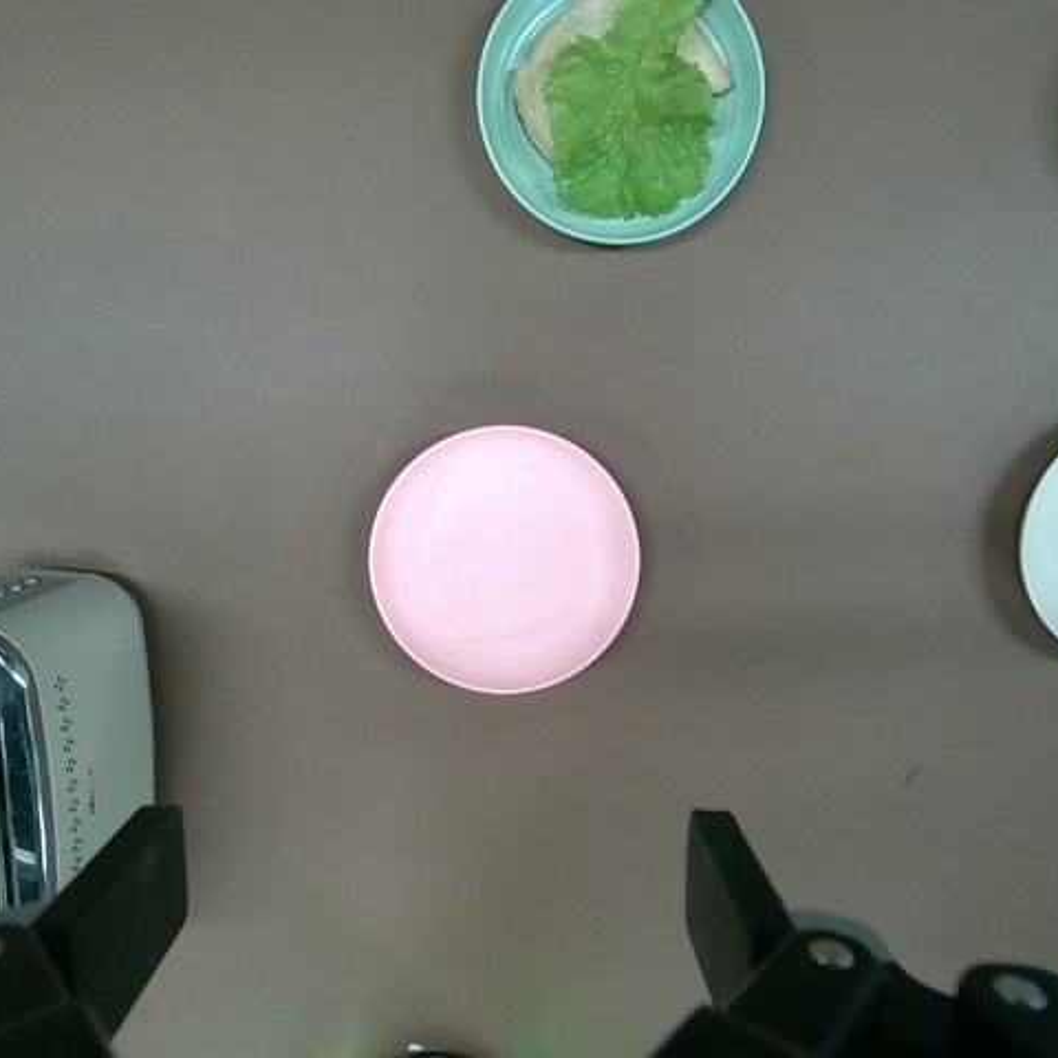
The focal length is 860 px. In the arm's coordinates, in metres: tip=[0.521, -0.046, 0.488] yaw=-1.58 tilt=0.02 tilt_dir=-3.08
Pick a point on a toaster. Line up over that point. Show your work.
Toaster: pixel (20, 662)
Spot straight below the gripper: (476, 551)
Gap right in the image ≈ -0.262 m
Gap up in the image ≈ -0.039 m
Image right, in the arm's axes = (cos(yaw), sin(yaw)) = (cos(-1.58), sin(-1.58)) = (-0.009, -1.000)
Image up, in the arm's axes = (-sin(yaw), cos(yaw)) = (1.000, -0.009)
Move = gap right × image right + gap up × image up = -0.262 × (-0.009, -1.000) + (-0.039) × (1.000, -0.009) = (-0.037, 0.262) m
Target = tip + move = (0.521, -0.046) + (-0.037, 0.262) = (0.484, 0.216) m
Length of the move = √((-0.037)² + 0.262²) = 0.265 m
Lined up before the move (within 0.02 m)? 0.265 ≥ 0.02, so no
